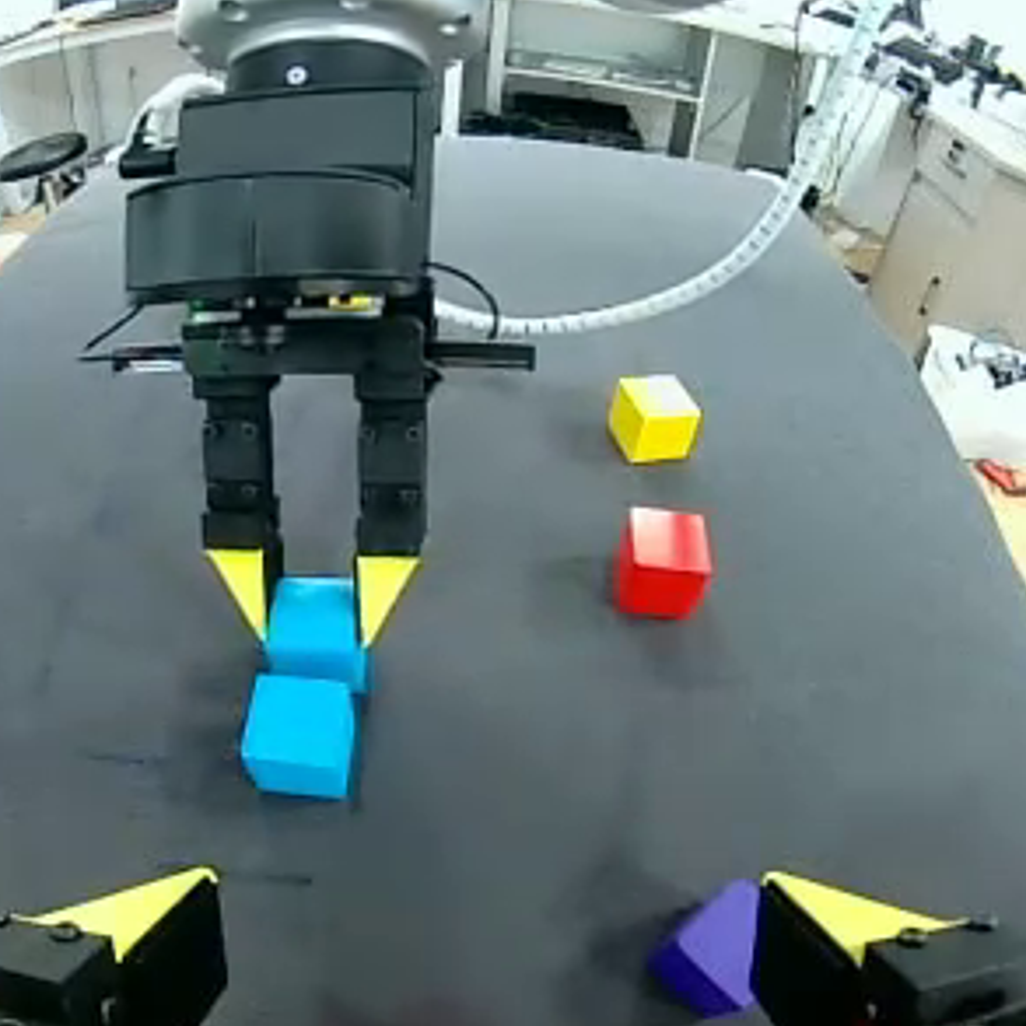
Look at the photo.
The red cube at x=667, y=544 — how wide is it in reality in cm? To grasp the red cube at x=667, y=544, the gripper must open about 3.5 centimeters.
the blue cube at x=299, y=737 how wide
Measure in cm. The real width of the blue cube at x=299, y=737 is roughly 3.4 centimeters.
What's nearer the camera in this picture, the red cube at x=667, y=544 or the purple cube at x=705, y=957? Looking at the red cube at x=667, y=544 and the purple cube at x=705, y=957, the camera sits closer to the purple cube.
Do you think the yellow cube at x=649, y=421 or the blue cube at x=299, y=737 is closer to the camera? Of the yellow cube at x=649, y=421 and the blue cube at x=299, y=737, nearest the camera position is the blue cube.
